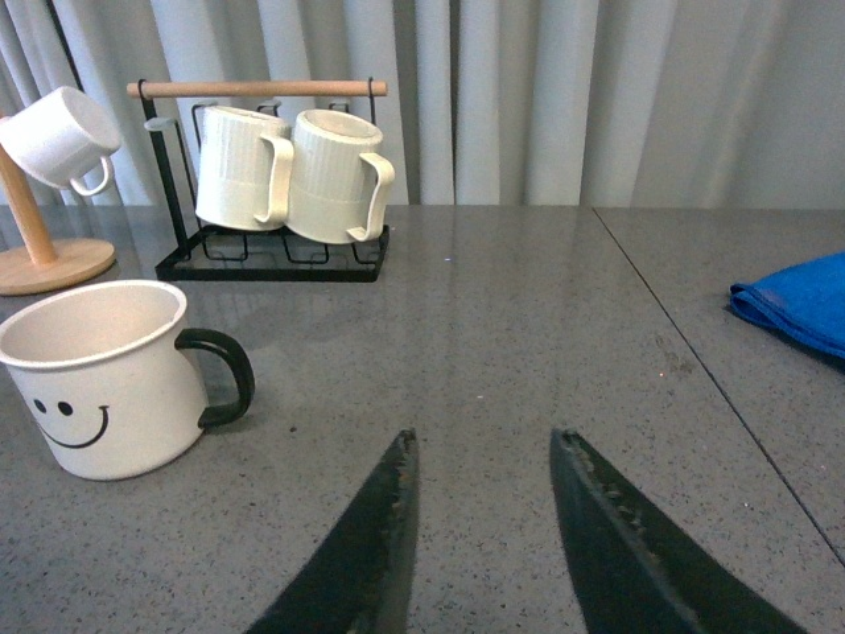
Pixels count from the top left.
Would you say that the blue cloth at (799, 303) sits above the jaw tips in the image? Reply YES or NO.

YES.

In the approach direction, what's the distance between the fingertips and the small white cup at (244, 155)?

Approximately 35.6 centimeters.

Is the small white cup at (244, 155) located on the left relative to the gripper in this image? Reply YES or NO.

YES.

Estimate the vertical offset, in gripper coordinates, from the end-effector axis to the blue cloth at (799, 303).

Move 12.1 centimeters down.

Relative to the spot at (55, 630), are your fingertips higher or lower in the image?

The fingertips are higher in the image.

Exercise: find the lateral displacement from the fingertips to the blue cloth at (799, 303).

28.7 centimeters right, approximately.

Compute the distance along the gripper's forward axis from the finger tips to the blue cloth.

28.8 centimeters in the pointing direction.

